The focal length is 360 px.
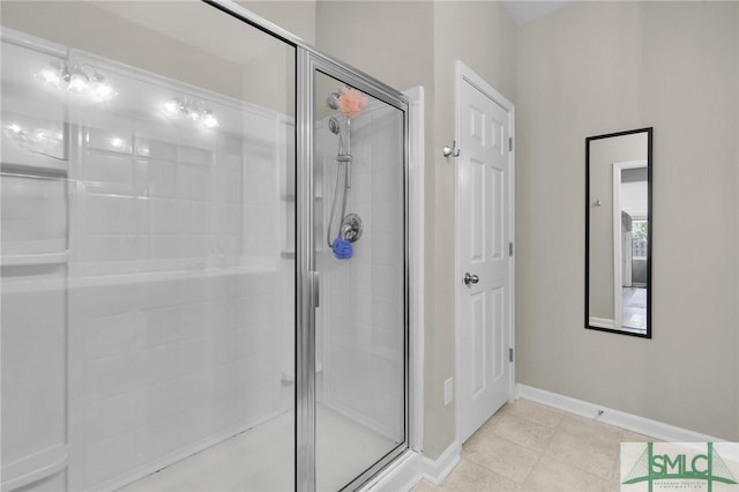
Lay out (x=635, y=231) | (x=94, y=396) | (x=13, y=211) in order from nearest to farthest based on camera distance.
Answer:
(x=13, y=211) < (x=94, y=396) < (x=635, y=231)

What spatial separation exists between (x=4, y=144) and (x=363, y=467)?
1.69m

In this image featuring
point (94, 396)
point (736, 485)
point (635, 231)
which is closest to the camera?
point (94, 396)

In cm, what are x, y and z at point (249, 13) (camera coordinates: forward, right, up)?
(112, -37, 72)

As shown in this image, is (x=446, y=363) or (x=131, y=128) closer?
(x=131, y=128)

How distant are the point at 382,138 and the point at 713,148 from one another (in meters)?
1.76

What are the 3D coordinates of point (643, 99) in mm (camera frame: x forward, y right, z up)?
(2084, 1586, 845)

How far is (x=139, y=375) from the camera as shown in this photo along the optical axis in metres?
1.33

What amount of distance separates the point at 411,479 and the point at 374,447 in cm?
25

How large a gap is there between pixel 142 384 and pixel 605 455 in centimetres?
222

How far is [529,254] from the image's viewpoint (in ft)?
8.26

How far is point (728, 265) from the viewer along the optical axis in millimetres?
1860

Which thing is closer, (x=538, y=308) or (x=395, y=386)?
(x=395, y=386)

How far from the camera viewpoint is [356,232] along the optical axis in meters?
1.60

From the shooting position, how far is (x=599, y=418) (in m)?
2.23

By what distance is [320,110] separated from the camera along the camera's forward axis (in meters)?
1.36

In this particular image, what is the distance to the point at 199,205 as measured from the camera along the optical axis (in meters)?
1.37

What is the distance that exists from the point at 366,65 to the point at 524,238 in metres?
1.55

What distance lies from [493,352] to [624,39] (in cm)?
203

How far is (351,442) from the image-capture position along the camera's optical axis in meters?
1.56

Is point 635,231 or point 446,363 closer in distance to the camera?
point 446,363

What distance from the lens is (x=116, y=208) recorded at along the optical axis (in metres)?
1.24

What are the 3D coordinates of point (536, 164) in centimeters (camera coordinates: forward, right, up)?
(248, 115, 56)
